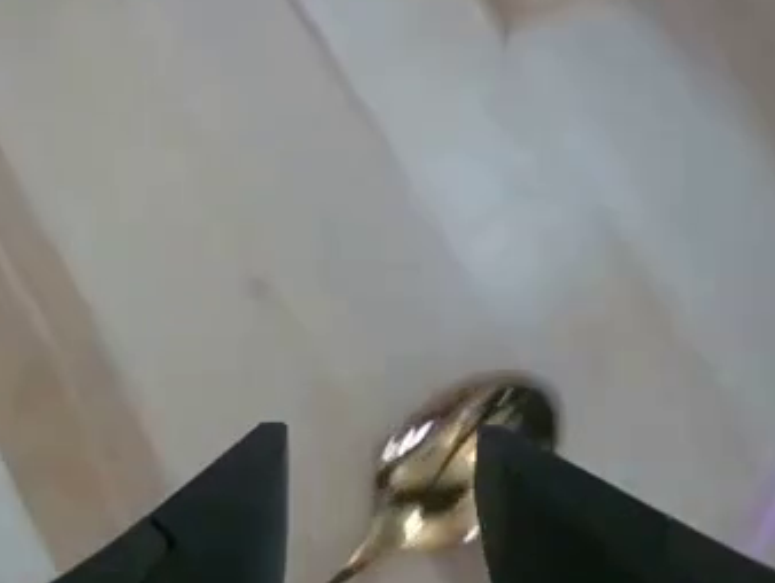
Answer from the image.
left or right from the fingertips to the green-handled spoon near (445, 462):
right
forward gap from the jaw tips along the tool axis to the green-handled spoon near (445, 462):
0.075 m
